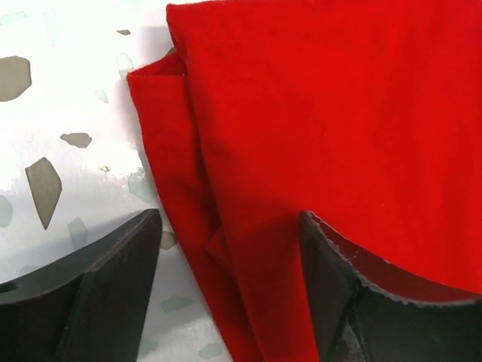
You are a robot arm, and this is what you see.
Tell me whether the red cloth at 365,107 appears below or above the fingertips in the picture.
above
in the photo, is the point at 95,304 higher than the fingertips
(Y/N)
N
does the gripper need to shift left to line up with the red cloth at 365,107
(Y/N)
N
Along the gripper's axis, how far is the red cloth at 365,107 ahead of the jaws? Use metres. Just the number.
0.060
